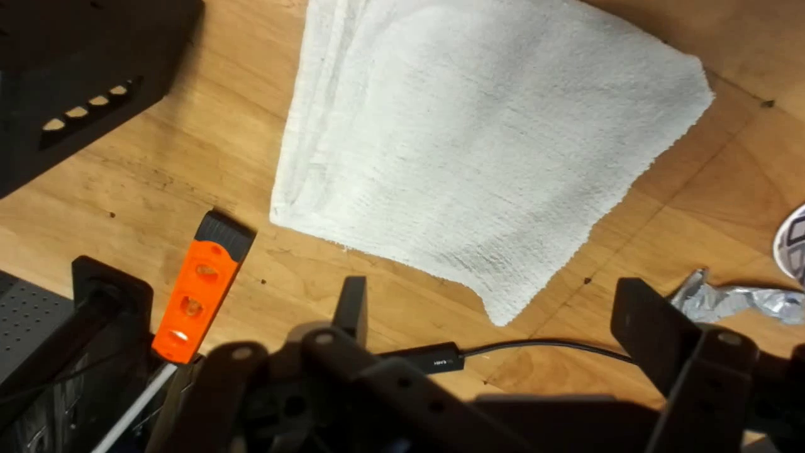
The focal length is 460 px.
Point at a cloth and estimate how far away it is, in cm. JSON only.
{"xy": [487, 112], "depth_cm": 26.9}
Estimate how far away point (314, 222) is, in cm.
34.2
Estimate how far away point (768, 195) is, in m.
0.27
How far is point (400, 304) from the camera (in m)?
0.39
